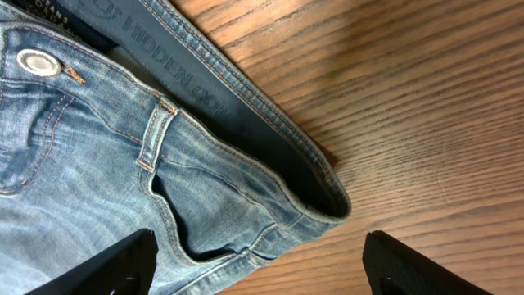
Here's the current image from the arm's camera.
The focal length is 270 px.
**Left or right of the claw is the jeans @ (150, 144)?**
left

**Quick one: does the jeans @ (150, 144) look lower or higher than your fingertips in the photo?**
higher

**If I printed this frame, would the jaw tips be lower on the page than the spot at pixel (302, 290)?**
no

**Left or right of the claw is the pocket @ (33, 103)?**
left

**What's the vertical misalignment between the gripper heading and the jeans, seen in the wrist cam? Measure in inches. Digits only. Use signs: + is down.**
-0.2

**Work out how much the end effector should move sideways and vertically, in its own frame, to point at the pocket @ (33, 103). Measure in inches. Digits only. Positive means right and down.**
(-5.6, -1.1)

